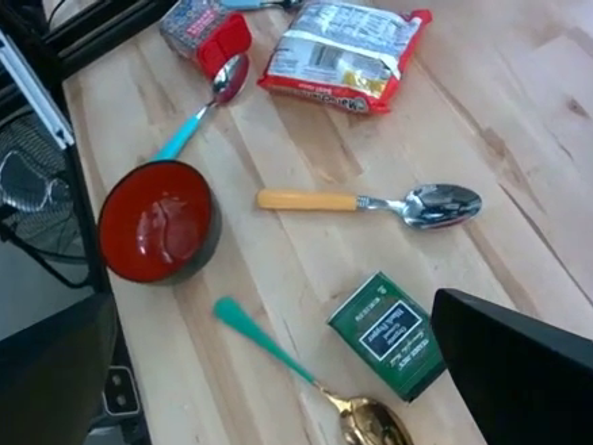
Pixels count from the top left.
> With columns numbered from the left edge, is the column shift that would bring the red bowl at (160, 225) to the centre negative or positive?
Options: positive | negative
positive
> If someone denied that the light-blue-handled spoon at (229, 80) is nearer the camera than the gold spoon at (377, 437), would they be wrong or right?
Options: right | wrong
right
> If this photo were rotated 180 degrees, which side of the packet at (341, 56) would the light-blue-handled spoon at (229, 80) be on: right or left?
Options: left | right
right
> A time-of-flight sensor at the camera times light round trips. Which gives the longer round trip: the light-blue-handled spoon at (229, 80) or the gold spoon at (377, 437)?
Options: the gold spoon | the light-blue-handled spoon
the light-blue-handled spoon
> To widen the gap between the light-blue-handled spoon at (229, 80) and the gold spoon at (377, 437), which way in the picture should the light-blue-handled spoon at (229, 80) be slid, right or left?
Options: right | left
left
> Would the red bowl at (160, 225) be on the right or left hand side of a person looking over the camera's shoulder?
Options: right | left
left
